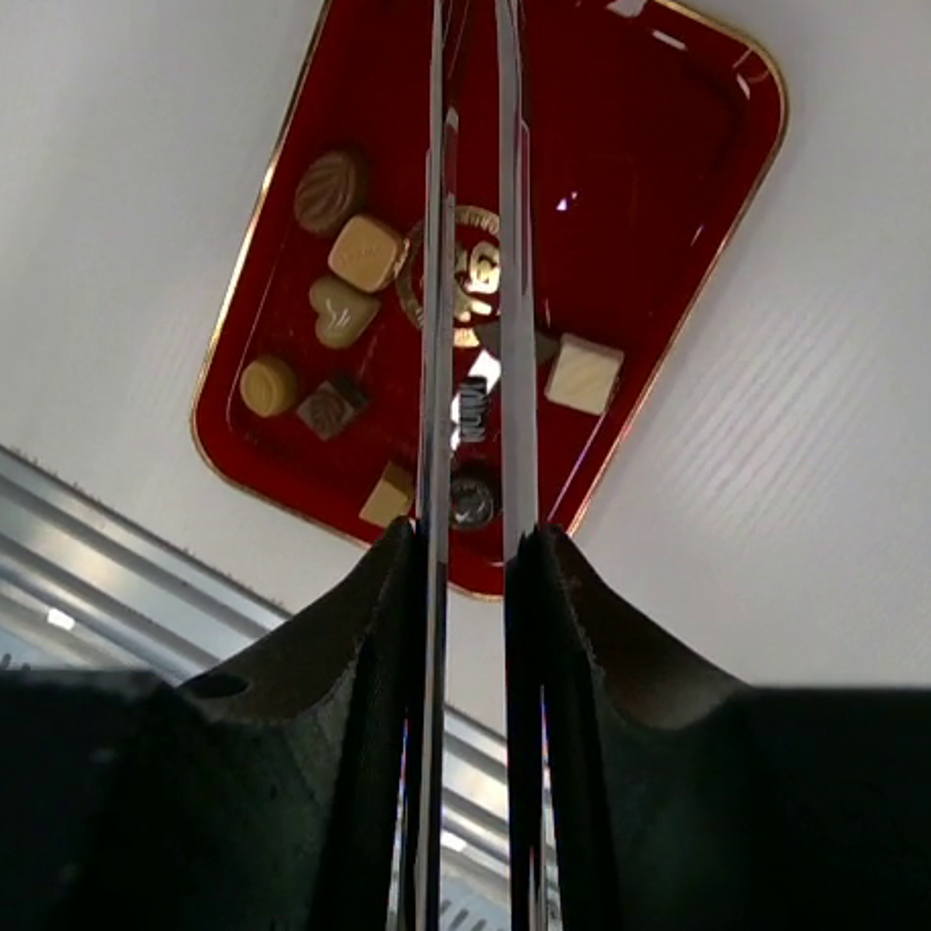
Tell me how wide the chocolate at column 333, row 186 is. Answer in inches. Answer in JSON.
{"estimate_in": 0.9}
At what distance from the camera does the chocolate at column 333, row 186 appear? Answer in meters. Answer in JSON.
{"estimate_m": 0.305}
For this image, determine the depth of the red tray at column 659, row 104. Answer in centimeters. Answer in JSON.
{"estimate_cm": 29.3}
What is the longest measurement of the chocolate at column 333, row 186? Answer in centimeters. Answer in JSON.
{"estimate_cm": 3.4}
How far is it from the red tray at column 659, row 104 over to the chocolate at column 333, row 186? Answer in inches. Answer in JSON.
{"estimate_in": 5.0}
